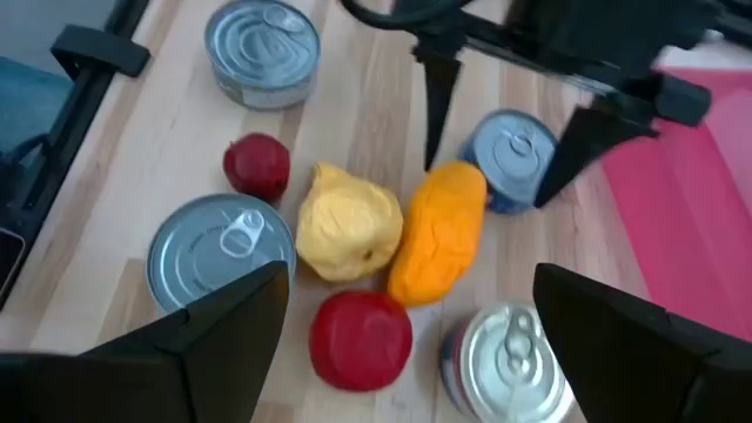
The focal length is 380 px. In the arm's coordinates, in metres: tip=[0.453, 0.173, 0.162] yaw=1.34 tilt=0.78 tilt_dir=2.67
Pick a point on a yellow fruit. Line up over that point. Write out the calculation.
Yellow fruit: at (348, 234)
Where the gripper would land: (347, 323)
Offset right in the image ≈ -0.002 m
Offset up in the image ≈ 0.050 m
Image right, in the arm's axes = (cos(yaw), sin(yaw)) = (cos(1.34), sin(1.34)) = (0.229, 0.973)
Image up, in the arm's axes = (-sin(yaw), cos(yaw)) = (-0.973, 0.229)
Move = offset right × image right + offset up × image up = -0.002 × (0.229, 0.973) + 0.050 × (-0.973, 0.229) = (-0.049, 0.010) m
Target = tip + move = (0.453, 0.173) + (-0.049, 0.010) = (0.404, 0.183) m
Distance to move = √((-0.049)² + 0.010²) = 0.050 m
Lined up before the move (within 0.02 m)? 0.050 ≥ 0.02, so no
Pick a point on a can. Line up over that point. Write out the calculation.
Can: at (260, 34)
Where the gripper would land: (347, 323)
Offset right in the image ≈ -0.072 m
Offset up in the image ≈ 0.214 m
Image right, in the arm's axes = (cos(yaw), sin(yaw)) = (cos(1.34), sin(1.34)) = (0.229, 0.973)
Image up, in the arm's axes = (-sin(yaw), cos(yaw)) = (-0.973, 0.229)
Move = offset right × image right + offset up × image up = -0.072 × (0.229, 0.973) + 0.214 × (-0.973, 0.229) = (-0.225, -0.021) m
Target = tip + move = (0.453, 0.173) + (-0.225, -0.021) = (0.228, 0.152) m
Distance to move = √((-0.225)² + (-0.021)²) = 0.226 m
Lined up before the move (within 0.02 m)? 0.226 ≥ 0.02, so no
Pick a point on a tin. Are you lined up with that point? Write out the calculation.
Tin: at (223, 235)
Where the gripper would land: (347, 323)
Offset right in the image ≈ -0.076 m
Offset up in the image ≈ 0.054 m
Image right, in the arm's axes = (cos(yaw), sin(yaw)) = (cos(1.34), sin(1.34)) = (0.229, 0.973)
Image up, in the arm's axes = (-sin(yaw), cos(yaw)) = (-0.973, 0.229)
Move = offset right × image right + offset up × image up = -0.076 × (0.229, 0.973) + 0.054 × (-0.973, 0.229) = (-0.070, -0.062) m
Target = tip + move = (0.453, 0.173) + (-0.070, -0.062) = (0.383, 0.111) m
Distance to move = √((-0.070)² + (-0.062)²) = 0.094 m
Lined up (within 0.02 m)? 0.094 ≥ 0.02, so no
